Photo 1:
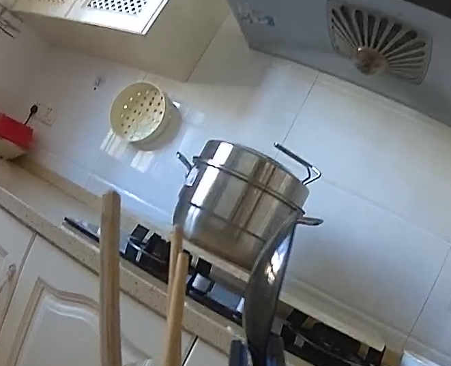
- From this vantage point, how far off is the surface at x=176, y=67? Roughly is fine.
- 1.4 meters
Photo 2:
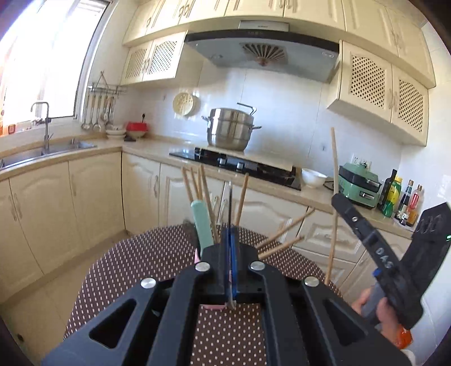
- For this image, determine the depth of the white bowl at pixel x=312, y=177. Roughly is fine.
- 0.8 meters
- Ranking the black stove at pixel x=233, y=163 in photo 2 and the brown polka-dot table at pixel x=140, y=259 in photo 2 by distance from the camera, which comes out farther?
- the black stove
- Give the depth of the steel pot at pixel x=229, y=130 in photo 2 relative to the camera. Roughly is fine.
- 1.0 meters
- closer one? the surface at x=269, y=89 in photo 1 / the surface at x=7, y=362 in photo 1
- the surface at x=7, y=362 in photo 1
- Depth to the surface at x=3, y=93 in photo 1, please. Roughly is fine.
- 1.6 meters
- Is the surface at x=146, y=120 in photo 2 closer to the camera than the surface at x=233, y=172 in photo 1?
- no
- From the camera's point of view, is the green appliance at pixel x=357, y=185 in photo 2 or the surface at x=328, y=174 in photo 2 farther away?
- the surface at x=328, y=174 in photo 2
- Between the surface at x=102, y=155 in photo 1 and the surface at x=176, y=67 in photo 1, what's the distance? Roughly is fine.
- 0.4 meters
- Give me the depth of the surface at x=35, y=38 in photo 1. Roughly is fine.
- 1.6 meters
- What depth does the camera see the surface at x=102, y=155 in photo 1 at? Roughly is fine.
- 1.5 meters
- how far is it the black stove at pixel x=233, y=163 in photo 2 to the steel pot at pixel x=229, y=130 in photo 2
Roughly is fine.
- 0.2 meters
